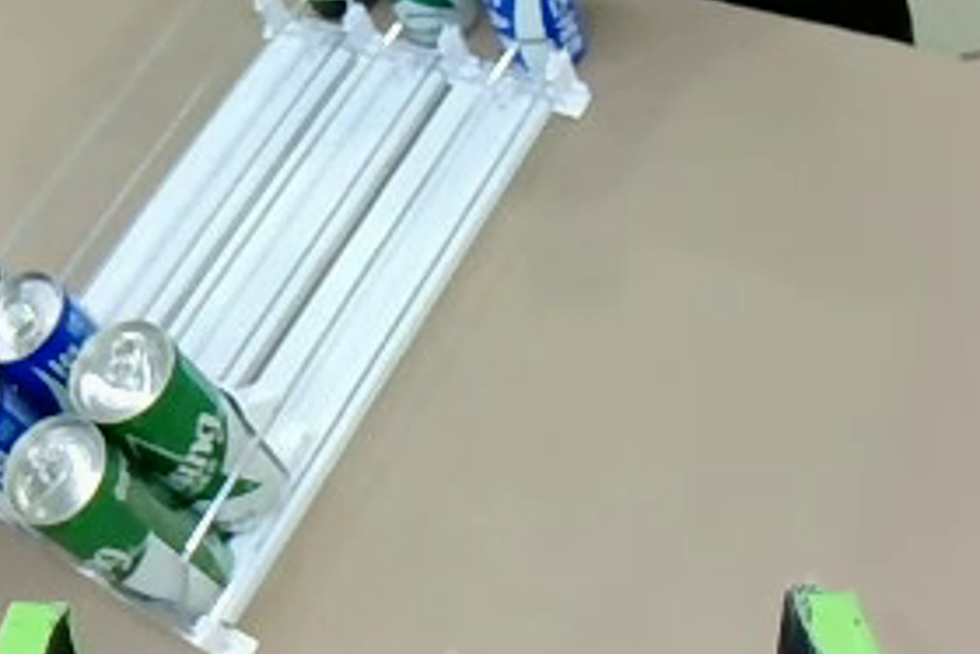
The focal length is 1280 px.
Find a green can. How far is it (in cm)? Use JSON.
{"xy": [134, 386], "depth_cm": 53.5}
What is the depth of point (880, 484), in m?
0.562
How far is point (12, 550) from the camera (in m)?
0.679
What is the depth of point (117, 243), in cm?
78.6
